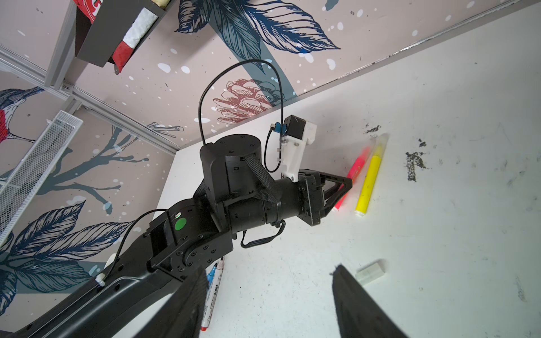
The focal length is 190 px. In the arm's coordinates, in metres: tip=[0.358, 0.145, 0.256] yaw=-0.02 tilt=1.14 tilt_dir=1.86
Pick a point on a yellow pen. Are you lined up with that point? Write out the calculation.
Yellow pen: at (361, 208)
Spot straight below the gripper: (367, 293)
Offset right in the image ≈ 0.021 m (measured in the arm's xy plane; from this camera angle, the point appears left of the landing spot)
Offset up in the image ≈ 0.106 m
Image right, in the arm's axes = (cos(yaw), sin(yaw)) = (cos(-0.02), sin(-0.02)) = (1.000, -0.020)
Image up, in the arm's axes = (-sin(yaw), cos(yaw)) = (0.020, 1.000)
Move = offset right * image right + offset up * image up = 0.021 * (1.000, -0.020) + 0.106 * (0.020, 1.000) = (0.023, 0.106) m
Target = tip + move = (0.358, 0.145) + (0.023, 0.106) = (0.381, 0.251) m
Length of the move = sqrt(0.023^2 + 0.106^2) = 0.108 m
Lined up (within 0.02 m)? 0.108 >= 0.02, so no
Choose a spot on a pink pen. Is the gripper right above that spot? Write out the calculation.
Pink pen: at (356, 169)
Spot straight below the gripper: (367, 293)
Offset right in the image ≈ 0.028 m (measured in the arm's xy plane; from this camera angle, the point appears left of the landing spot)
Offset up in the image ≈ 0.172 m
Image right, in the arm's axes = (cos(yaw), sin(yaw)) = (cos(-0.02), sin(-0.02)) = (1.000, -0.020)
Image up, in the arm's axes = (-sin(yaw), cos(yaw)) = (0.020, 1.000)
Move = offset right * image right + offset up * image up = 0.028 * (1.000, -0.020) + 0.172 * (0.020, 1.000) = (0.031, 0.171) m
Target = tip + move = (0.358, 0.145) + (0.031, 0.171) = (0.389, 0.316) m
Length of the move = sqrt(0.031^2 + 0.171^2) = 0.174 m
Lined up (within 0.02 m)? 0.174 >= 0.02, so no
